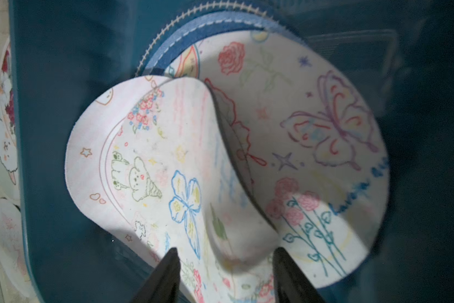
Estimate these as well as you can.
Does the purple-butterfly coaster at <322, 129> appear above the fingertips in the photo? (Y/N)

Y.

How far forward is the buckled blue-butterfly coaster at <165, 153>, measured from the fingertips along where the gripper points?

7 cm.

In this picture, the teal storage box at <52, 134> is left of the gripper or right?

Left.

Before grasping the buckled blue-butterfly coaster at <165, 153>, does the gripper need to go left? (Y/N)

Y.

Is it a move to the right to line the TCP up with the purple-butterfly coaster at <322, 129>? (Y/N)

Y.

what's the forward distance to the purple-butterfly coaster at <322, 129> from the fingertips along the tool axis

4 cm.

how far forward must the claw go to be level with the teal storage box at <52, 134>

8 cm.

